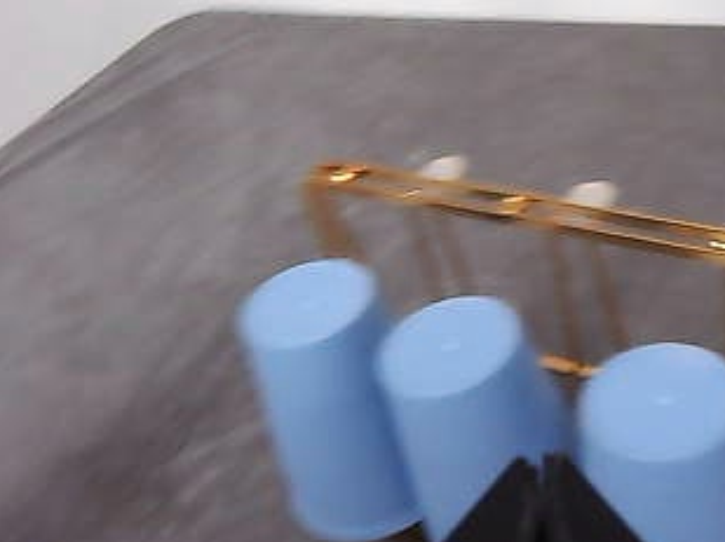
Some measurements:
Please tell me the depth of point (83,296) as seen from the camera. Use a full sentence.
The depth of point (83,296) is 79.2cm.

Point (634,202) and point (465,341): which of them is farther from the lens? Use a full sentence.
Between point (634,202) and point (465,341), the object deeper in the scene is point (634,202).

Could you estimate how far point (195,465) is from the camera? Use a full sentence.
Measured from the camera, point (195,465) is 62.3cm away.

Work out how far point (231,449) is from the camera's viewpoint. Use a full sentence.
The estimated depth of point (231,449) from the camera is 62.3cm.

How far from the camera would you say point (491,294) is? Use a full sentence.
From the look of it, point (491,294) is 64.4cm from the camera.

